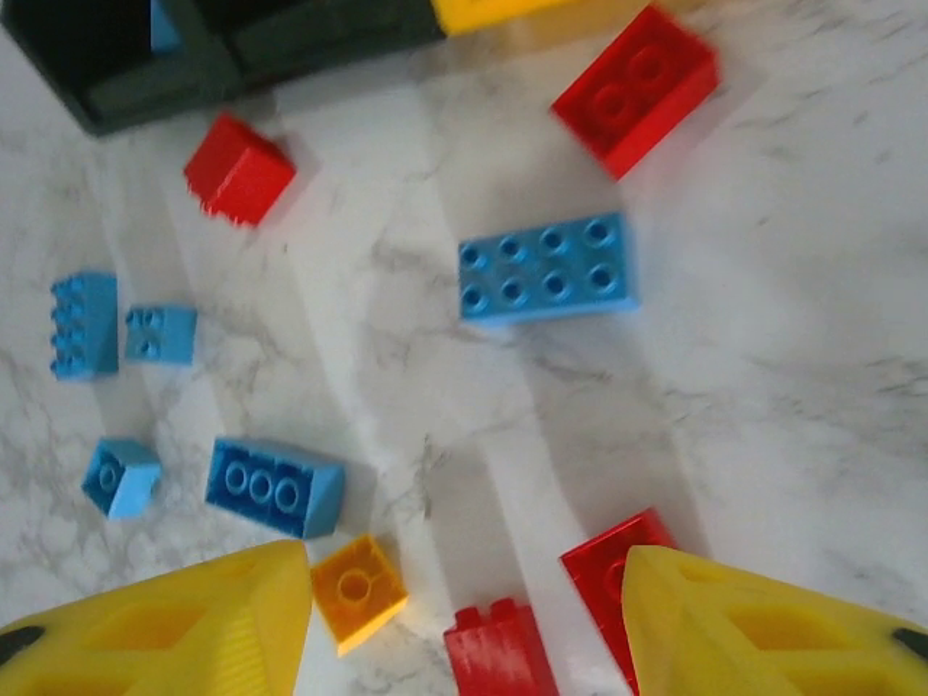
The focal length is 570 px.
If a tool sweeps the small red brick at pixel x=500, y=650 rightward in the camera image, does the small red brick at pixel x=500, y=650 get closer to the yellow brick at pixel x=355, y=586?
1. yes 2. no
2
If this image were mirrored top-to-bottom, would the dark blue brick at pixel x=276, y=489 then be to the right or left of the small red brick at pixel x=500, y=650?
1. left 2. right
1
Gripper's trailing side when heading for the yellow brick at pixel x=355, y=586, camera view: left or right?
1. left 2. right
2
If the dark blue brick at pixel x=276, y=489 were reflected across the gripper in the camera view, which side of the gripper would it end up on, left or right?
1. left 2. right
2
